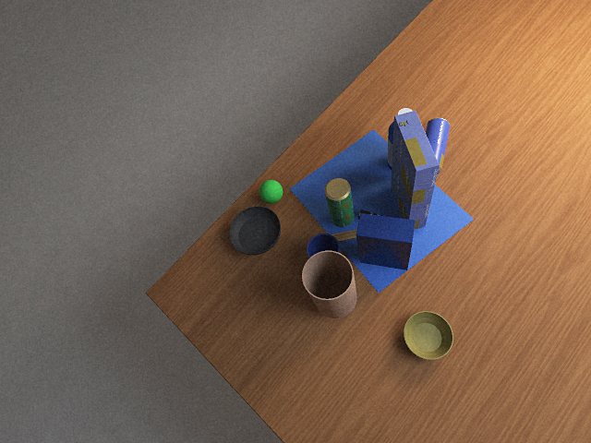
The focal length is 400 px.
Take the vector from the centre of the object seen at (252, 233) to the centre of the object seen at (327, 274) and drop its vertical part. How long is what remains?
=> around 0.24 m
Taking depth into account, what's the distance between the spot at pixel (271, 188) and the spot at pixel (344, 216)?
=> around 0.19 m
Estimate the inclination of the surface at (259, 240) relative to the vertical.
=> around 90°
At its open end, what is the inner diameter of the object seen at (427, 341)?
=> around 0.09 m
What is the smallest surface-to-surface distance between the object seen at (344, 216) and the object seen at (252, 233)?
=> around 0.12 m
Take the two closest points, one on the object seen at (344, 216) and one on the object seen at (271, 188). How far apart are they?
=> around 0.13 m
